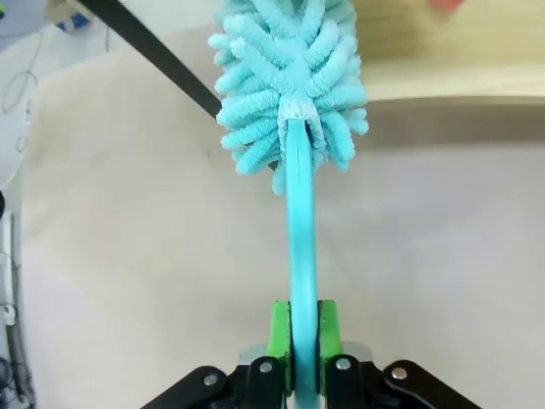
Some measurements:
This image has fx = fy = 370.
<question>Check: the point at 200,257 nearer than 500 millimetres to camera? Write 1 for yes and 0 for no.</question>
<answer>1</answer>
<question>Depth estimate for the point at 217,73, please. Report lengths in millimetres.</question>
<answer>403</answer>
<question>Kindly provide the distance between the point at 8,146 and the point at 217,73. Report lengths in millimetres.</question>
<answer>1959</answer>
